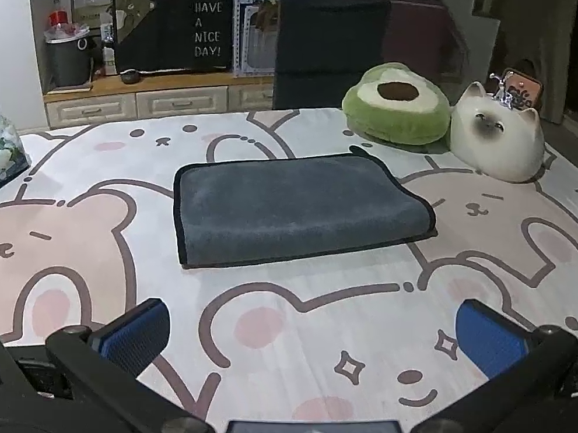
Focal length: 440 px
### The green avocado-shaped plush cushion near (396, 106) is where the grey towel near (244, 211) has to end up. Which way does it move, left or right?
Right.

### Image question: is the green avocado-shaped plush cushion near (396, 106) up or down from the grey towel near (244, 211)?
Up.

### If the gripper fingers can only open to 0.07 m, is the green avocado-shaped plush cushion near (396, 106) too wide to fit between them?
Yes.

